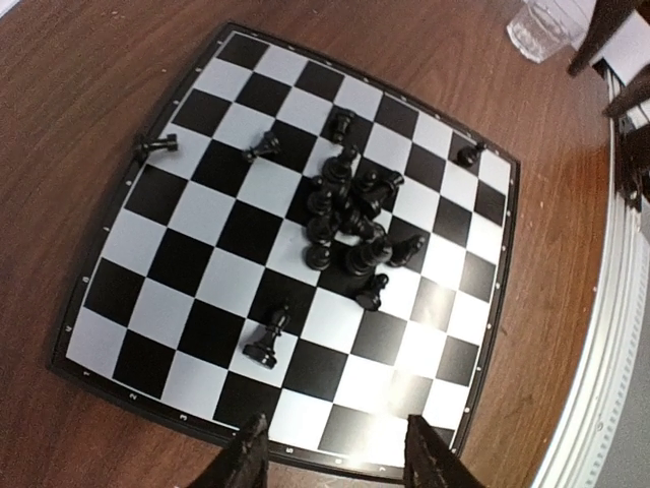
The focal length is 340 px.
Query: Vertically, in the tool's frame, how far is it from the tool tip's line to the black-and-white checkered board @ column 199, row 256? Roughly is fine.
Result: 9 mm up.
Query: What lateral correction lines the TCP up with the black-and-white checkered board? Roughly is fine.
Result: 79 mm to the left.
Query: If you want to line up with the black pawn @ column 369, row 299, is it a left or a right move?
Result: Right.
Query: What distance along the pointing axis separates the jaws from the black-and-white checkered board? Roughly is fine.
Result: 105 mm.
Query: Along the approach axis only, how far from the fingertips to the black pawn @ column 369, row 299? Roughly is fine.
Result: 105 mm.
